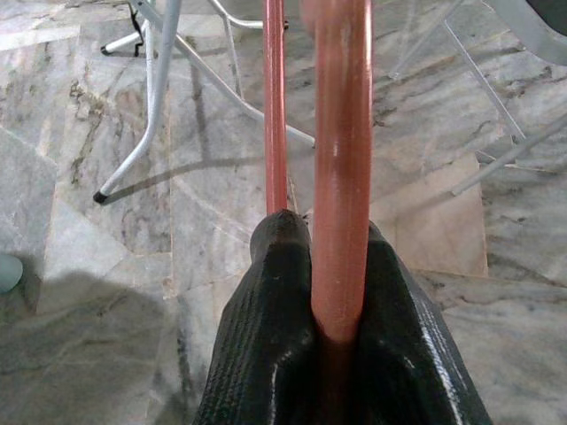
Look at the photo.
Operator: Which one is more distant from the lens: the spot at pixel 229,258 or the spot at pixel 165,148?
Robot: The spot at pixel 165,148.
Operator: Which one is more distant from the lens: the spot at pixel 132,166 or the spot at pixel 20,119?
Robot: The spot at pixel 20,119.
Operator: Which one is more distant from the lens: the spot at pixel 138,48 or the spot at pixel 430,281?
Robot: The spot at pixel 138,48.
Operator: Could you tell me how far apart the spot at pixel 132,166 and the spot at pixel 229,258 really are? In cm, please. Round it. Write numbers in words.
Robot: Thirty-two centimetres.
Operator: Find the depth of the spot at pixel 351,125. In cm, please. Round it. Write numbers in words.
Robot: Six centimetres.
